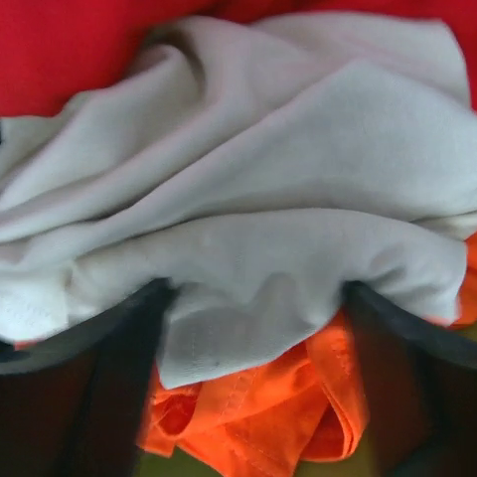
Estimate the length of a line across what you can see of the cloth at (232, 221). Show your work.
Actual span ~ 10.8 cm
Edges: (185, 20), (265, 361)
Apparent span = sqrt((265 - 185)**2 + (361 - 20)**2) = 350 px
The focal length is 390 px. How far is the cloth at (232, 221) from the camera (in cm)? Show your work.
Distance = focal length * actual span / apparent span = 390 * 10.8 / 350 = 12.0 cm
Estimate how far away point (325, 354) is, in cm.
13.8
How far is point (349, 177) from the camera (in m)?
0.117
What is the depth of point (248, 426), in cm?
16.8
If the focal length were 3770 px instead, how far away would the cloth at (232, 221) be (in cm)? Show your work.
Distance = focal length * actual span / apparent span = 3770 * 10.8 / 350 = 116.3 cm
